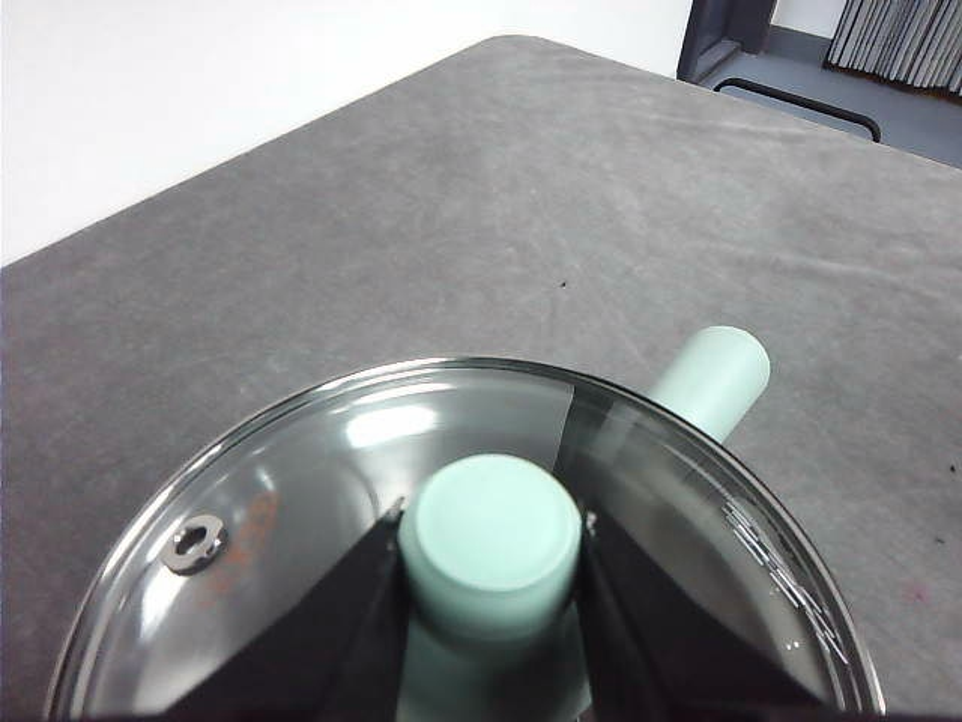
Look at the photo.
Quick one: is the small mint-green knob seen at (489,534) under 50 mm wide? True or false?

True.

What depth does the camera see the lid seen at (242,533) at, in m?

Roughly 0.17 m from the viewpoint.

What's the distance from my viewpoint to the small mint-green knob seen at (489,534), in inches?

I'd estimate 4 in.

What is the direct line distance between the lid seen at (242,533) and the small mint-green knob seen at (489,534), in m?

That's roughly 0.09 m.

